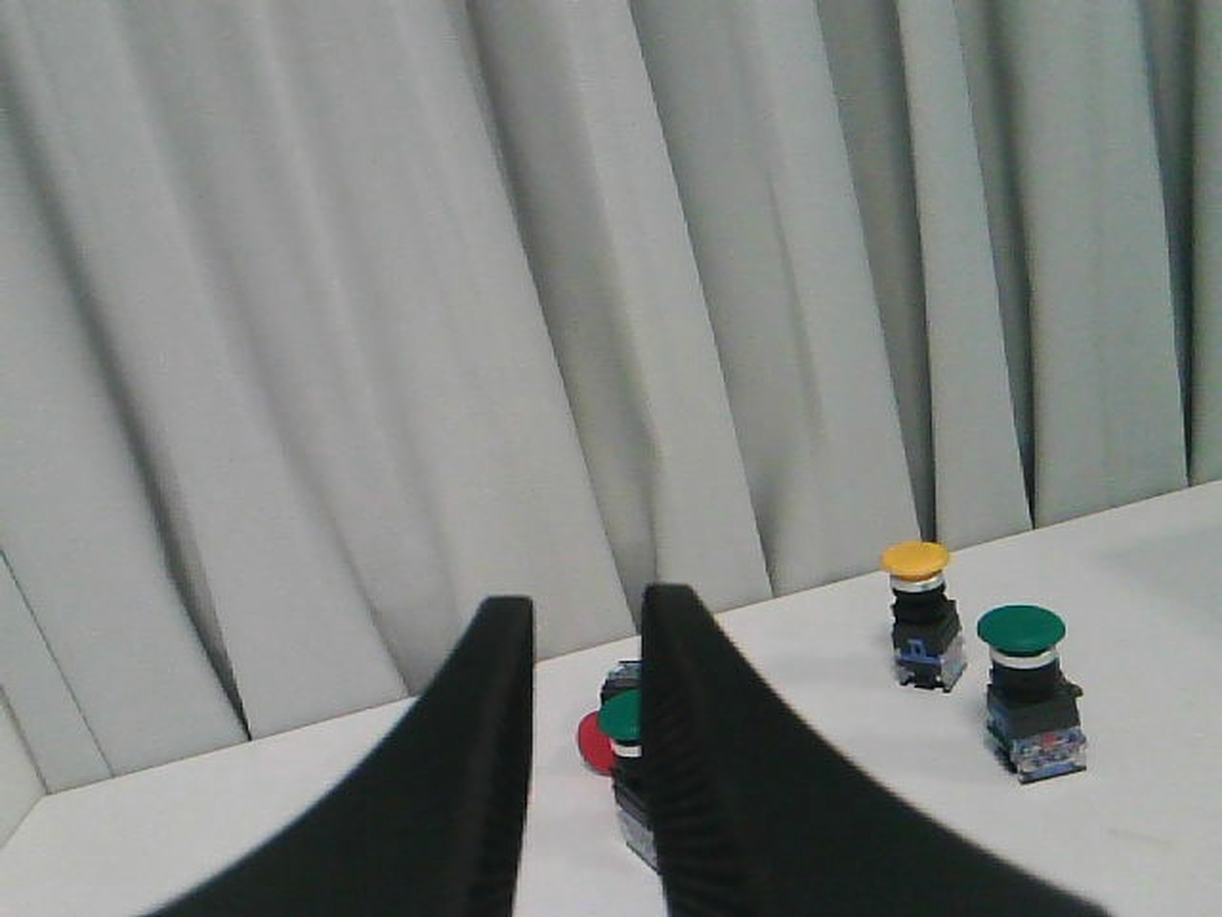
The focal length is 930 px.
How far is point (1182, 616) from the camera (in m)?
0.55
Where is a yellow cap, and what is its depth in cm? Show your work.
Position in the image: (913, 562)
Endpoints: (883, 561), (948, 561)
Size in the image = 948 − 883 = 65 px
Real size ≈ 3.5 cm
Distance from the camera = focal length × real size ÷ size in the image = 930 × 3.5 ÷ 65 = 50.1 cm
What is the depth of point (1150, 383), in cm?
69.2
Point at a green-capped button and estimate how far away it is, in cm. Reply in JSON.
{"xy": [1012, 629], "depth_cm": 44.4}
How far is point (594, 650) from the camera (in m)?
0.68
